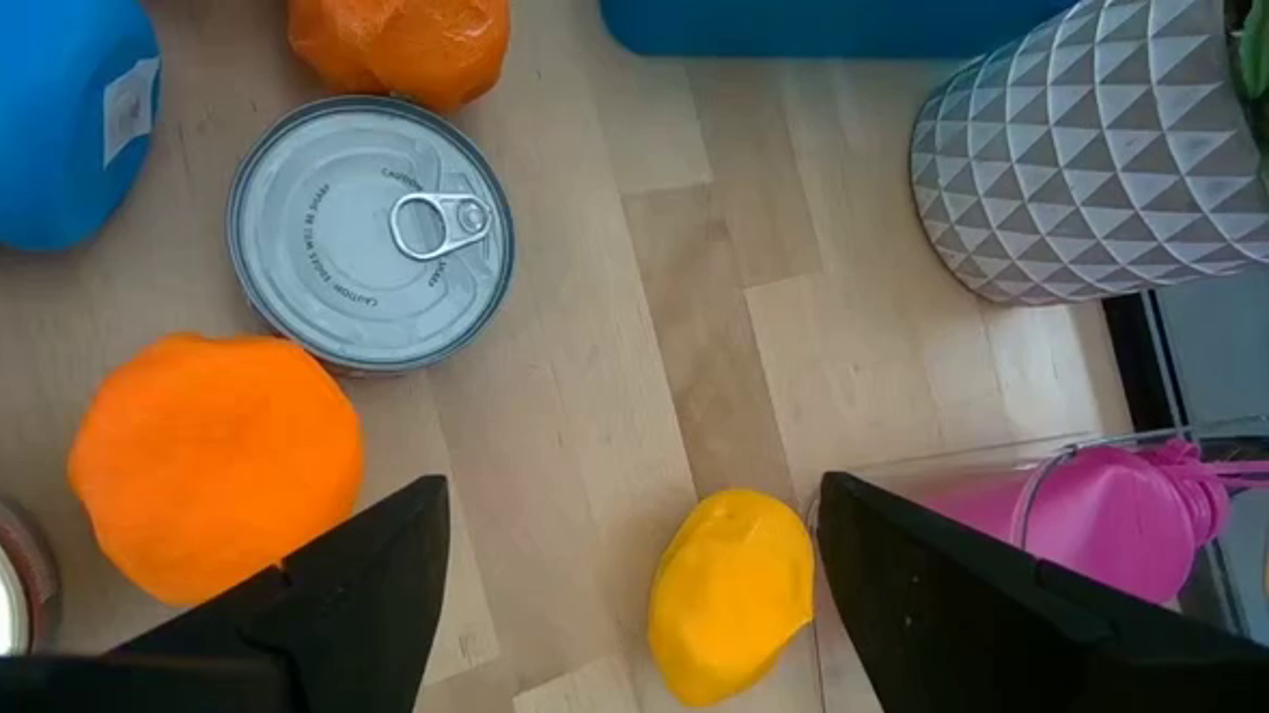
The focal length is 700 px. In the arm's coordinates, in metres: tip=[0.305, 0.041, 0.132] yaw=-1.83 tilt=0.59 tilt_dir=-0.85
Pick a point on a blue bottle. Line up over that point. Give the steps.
Blue bottle: pixel (26, 74)
Where the gripper would land: (454, 480)
Offset right in the image ≈ -0.112 m
Offset up in the image ≈ 0.090 m
Image right, in the arm's axes = (cos(yaw), sin(yaw)) = (cos(-1.83), sin(-1.83)) = (-0.256, -0.967)
Image up, in the arm's axes = (-sin(yaw), cos(yaw)) = (0.967, -0.256)
Move = offset right × image right + offset up × image up = -0.112 × (-0.256, -0.967) + 0.090 × (0.967, -0.256) = (0.116, 0.085) m
New position = tip + move = (0.305, 0.041) + (0.116, 0.085) = (0.421, 0.126) m
Distance to move = √(0.116² + 0.085²) = 0.144 m
Lined up to begin with (within 0.02 m)? 0.144 ≥ 0.02, so no
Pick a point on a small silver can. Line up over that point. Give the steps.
Small silver can: pixel (371, 238)
Where the gripper would land: (454, 480)
Offset right in the image ≈ -0.034 m
Offset up in the image ≈ 0.075 m
Image right, in the arm's axes = (cos(yaw), sin(yaw)) = (cos(-1.83), sin(-1.83)) = (-0.256, -0.967)
Image up, in the arm's axes = (-sin(yaw), cos(yaw)) = (0.967, -0.256)
Move = offset right × image right + offset up × image up = -0.034 × (-0.256, -0.967) + 0.075 × (0.967, -0.256) = (0.081, 0.014) m
New position = tip + move = (0.305, 0.041) + (0.081, 0.014) = (0.386, 0.055) m
Distance to move = √(0.081² + 0.014²) = 0.082 m
Lined up to begin with (within 0.02 m)? 0.082 ≥ 0.02, so no
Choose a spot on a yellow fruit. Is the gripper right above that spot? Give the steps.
Yellow fruit: pixel (731, 612)
Where the gripper would land: (454, 480)
Offset right in the image ≈ 0.087 m
Offset up in the image ≈ -0.044 m
Image right, in the arm's axes = (cos(yaw), sin(yaw)) = (cos(-1.83), sin(-1.83)) = (-0.256, -0.967)
Image up, in the arm's axes = (-sin(yaw), cos(yaw)) = (0.967, -0.256)
Move = offset right × image right + offset up × image up = 0.087 × (-0.256, -0.967) + (-0.044) × (0.967, -0.256) = (-0.065, -0.073) m
New position = tip + move = (0.305, 0.041) + (-0.065, -0.073) = (0.240, -0.032) m
Distance to move = √((-0.065)² + (-0.073)²) = 0.098 m
Lined up (within 0.02 m)? 0.098 ≥ 0.02, so no
